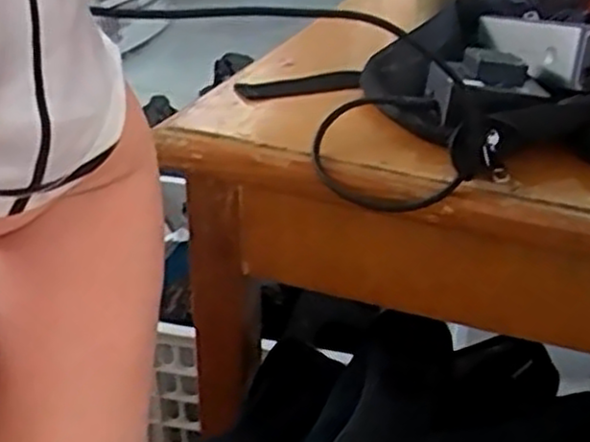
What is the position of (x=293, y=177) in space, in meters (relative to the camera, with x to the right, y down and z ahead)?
(0.000, -0.028, 0.493)

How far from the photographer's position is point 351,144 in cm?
51.2

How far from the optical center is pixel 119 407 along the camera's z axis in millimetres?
323

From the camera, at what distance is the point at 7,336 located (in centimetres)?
31.3

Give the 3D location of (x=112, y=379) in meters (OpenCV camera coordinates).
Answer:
(-0.077, 0.068, 0.326)

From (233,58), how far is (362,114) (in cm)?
141.3

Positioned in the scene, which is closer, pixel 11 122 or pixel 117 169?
pixel 11 122

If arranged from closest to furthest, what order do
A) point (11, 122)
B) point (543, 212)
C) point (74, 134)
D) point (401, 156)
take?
point (11, 122), point (74, 134), point (543, 212), point (401, 156)

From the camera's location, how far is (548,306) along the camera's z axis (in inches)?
19.26

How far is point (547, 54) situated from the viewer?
54.9 cm

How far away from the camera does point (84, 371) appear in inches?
12.57

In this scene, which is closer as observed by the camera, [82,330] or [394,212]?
[82,330]

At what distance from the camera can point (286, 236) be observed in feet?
1.73

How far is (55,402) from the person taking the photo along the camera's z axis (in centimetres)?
30.8

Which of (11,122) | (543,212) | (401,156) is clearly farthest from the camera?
(401,156)

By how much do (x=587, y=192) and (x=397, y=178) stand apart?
0.12 m

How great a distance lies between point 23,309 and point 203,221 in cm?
26.2

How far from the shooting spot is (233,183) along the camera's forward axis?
542 mm

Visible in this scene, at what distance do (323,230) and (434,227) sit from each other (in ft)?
0.25

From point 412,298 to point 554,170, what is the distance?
0.14 m

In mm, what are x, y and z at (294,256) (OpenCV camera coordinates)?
(0, 26, 537)

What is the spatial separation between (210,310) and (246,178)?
14.8cm
